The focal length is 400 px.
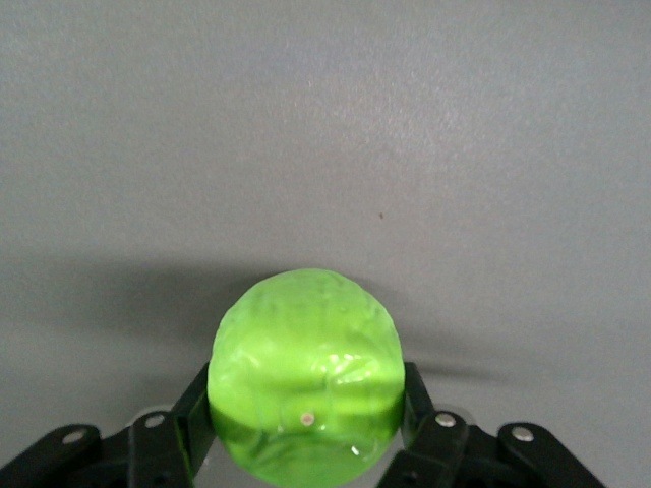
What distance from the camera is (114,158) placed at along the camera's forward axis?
17.5cm

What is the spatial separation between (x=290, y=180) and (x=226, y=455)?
0.14 meters

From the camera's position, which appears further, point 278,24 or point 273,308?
point 278,24

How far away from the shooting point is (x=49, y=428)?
18.6 centimetres

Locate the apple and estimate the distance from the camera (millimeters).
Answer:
[304,377], 117 millimeters

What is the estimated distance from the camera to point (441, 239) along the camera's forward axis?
0.606 ft

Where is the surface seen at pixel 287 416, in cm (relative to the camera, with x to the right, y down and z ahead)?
(-1.2, 5.1, 11.7)

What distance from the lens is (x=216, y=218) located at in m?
0.18

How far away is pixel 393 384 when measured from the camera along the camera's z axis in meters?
0.13

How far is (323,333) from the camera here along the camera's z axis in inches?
4.79

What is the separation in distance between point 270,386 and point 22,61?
0.575 feet

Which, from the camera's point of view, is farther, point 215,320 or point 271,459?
point 215,320

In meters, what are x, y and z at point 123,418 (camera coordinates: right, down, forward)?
(-0.098, 0.083, 0.188)

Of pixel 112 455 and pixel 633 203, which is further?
pixel 633 203

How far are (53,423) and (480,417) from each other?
0.681 feet

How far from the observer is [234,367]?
0.398 ft

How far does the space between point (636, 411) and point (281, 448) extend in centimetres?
18.9

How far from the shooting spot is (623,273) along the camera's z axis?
0.19 m
